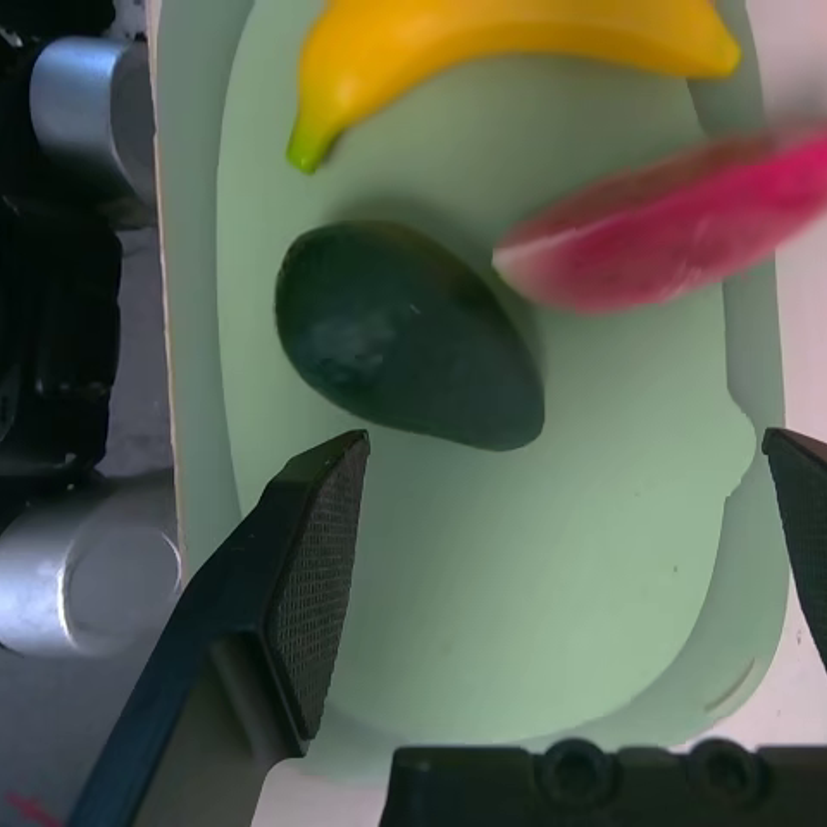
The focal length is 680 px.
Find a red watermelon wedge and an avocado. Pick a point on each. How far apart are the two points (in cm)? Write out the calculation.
Red watermelon wedge: pixel (645, 236), depth ≈ 18.9 cm
Avocado: pixel (388, 323), depth ≈ 19.3 cm
Offset in the image plane ≈ 7.6 cm
Depth offset = 19.3 - 18.9 = 0.4 cm
Distance = √(offset in the image plane² + depth offset²) = √(7.6² + 0.4²) = 7.6 cm
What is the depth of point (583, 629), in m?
0.243
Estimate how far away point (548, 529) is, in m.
0.243
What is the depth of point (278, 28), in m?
0.235
